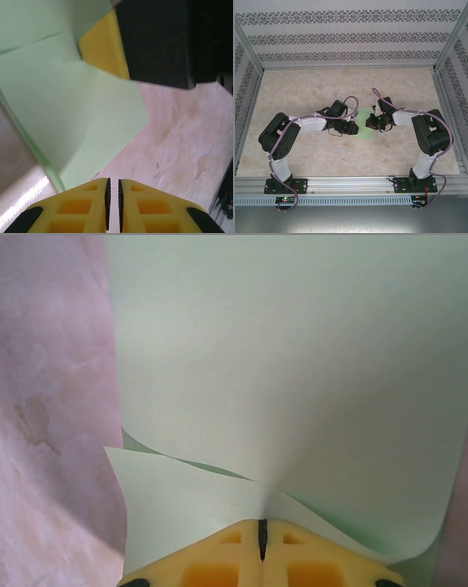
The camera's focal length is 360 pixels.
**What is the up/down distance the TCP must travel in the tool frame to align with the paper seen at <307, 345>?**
50 mm up

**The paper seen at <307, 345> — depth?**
Approximately 76 mm

